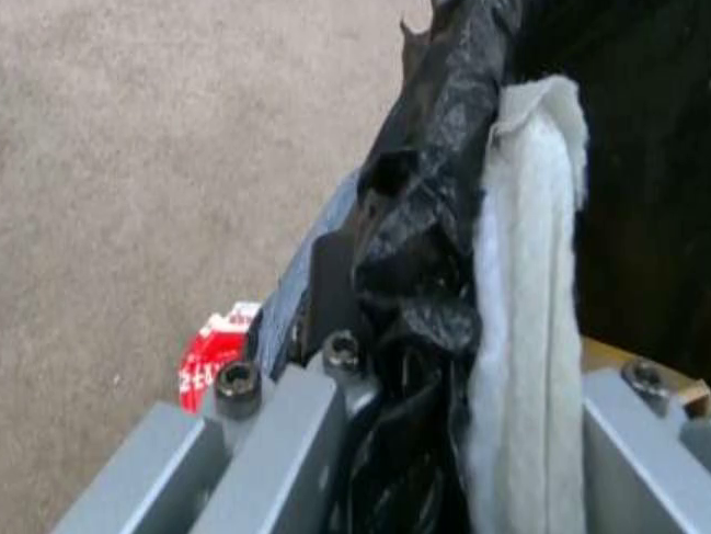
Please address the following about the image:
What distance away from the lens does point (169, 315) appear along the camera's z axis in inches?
22.23

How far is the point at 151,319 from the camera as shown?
556 millimetres

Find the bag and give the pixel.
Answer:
(661,122)

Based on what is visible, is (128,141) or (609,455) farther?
(128,141)

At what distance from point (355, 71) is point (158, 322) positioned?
1.649 feet

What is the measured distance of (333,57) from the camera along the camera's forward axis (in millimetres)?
909

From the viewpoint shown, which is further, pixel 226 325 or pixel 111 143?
pixel 111 143

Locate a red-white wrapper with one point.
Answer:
[210,362]

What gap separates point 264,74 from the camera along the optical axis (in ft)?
2.682

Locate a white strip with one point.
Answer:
[529,318]

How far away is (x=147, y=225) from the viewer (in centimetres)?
61.0

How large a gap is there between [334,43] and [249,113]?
24.0 centimetres

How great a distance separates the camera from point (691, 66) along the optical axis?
0.173 metres

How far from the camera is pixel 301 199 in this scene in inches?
28.21

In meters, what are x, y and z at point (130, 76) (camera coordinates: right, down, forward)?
(-0.304, -0.194, 0.714)

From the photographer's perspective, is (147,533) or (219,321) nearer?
(147,533)

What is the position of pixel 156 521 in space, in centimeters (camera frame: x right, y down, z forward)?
(-2.7, 2.6, 7.5)

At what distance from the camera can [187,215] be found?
0.637 metres

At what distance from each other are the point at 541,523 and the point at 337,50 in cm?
89.3

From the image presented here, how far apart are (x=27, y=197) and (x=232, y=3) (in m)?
0.441
